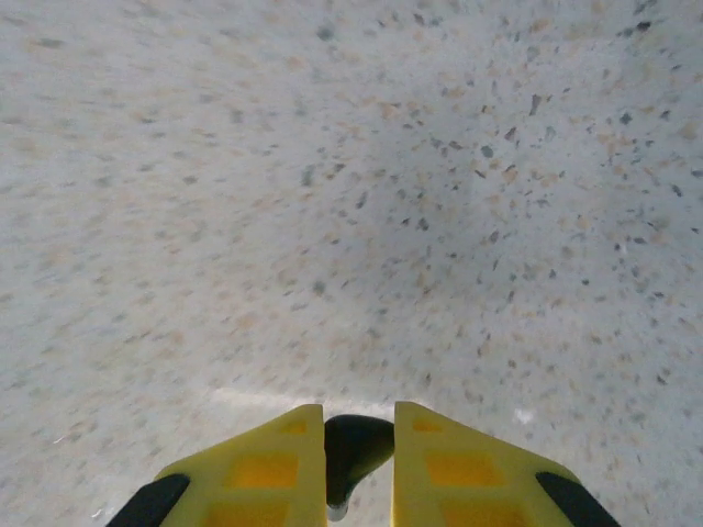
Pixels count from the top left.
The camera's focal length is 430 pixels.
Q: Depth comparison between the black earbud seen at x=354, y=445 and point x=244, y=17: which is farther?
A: point x=244, y=17
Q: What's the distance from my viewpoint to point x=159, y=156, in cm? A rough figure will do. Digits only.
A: 12
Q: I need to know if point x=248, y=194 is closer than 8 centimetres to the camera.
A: nope
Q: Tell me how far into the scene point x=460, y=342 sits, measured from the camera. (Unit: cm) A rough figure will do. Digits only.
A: 12
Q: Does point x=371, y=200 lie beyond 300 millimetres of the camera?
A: nope
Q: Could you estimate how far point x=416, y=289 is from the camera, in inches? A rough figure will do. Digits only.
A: 5
